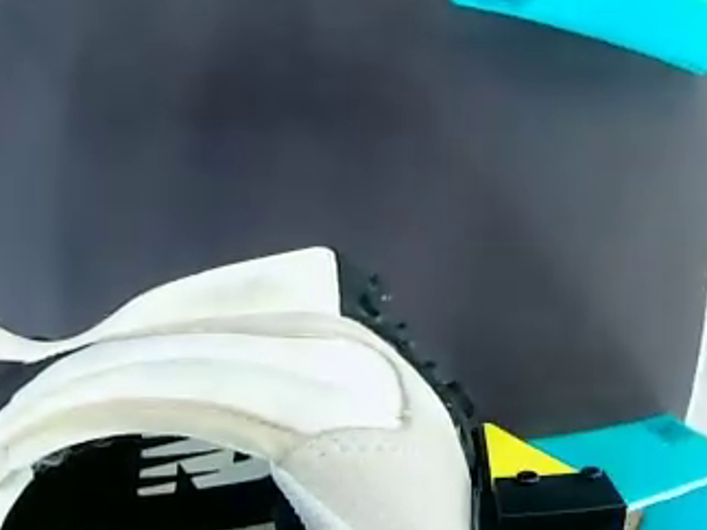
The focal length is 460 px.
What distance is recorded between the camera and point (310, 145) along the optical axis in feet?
1.175

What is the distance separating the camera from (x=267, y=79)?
1.143 ft

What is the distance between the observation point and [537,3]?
316 millimetres

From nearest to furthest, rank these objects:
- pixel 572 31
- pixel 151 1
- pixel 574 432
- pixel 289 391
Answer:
pixel 289 391
pixel 151 1
pixel 572 31
pixel 574 432

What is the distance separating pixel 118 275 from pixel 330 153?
0.207m

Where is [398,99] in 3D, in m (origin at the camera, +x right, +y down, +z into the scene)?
(0.033, -0.136, 0.359)

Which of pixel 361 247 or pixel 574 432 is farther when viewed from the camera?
pixel 574 432

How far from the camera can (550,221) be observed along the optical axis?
38.1cm

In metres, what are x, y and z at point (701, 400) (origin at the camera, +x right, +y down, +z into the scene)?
(1.306, 0.543, 1.339)

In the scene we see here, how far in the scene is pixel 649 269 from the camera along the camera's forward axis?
1.300 ft

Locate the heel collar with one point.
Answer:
(358, 487)

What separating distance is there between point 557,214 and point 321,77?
238 mm

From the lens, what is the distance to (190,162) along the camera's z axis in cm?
35.2

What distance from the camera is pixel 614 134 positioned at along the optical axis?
0.375m

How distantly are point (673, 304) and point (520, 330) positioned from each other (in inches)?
7.48

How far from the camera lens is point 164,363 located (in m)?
0.085

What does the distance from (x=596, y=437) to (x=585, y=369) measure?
0.074 m
